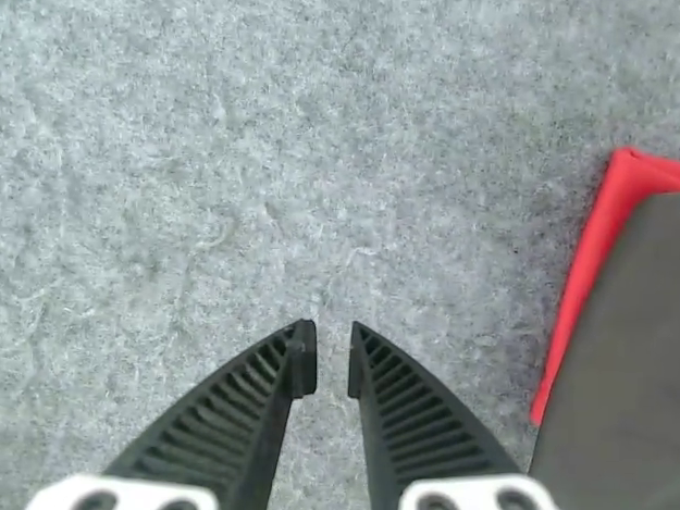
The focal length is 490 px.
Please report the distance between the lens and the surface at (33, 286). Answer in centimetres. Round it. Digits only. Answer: 24
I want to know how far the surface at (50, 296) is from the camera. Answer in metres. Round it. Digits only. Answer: 0.25
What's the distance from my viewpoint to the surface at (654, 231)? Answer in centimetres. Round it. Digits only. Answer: 20
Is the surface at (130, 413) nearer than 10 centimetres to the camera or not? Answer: No.
